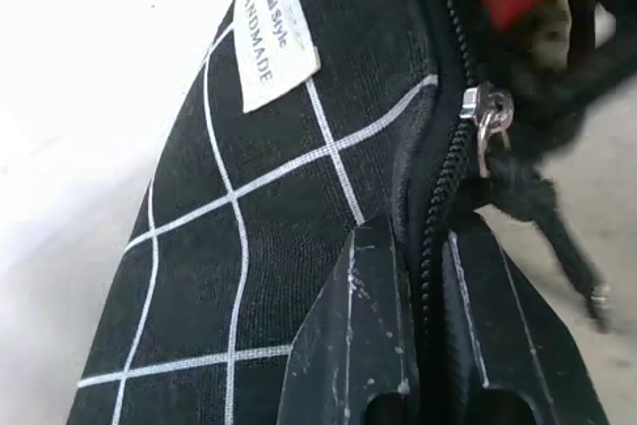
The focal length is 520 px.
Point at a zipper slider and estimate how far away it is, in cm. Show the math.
Position in the image: (488, 106)
Edge pixels: (486, 83), (486, 177)
Size in pixels = 177 - 83 = 94 px
Real size ~ 1.7 cm
Depth = focal length * real size / size in pixels = 520 * 1.7 / 94 = 9.4 cm
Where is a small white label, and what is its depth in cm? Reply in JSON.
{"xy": [278, 58], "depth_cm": 12.5}
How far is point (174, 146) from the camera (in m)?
0.156
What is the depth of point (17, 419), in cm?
13.6
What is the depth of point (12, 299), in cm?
16.0
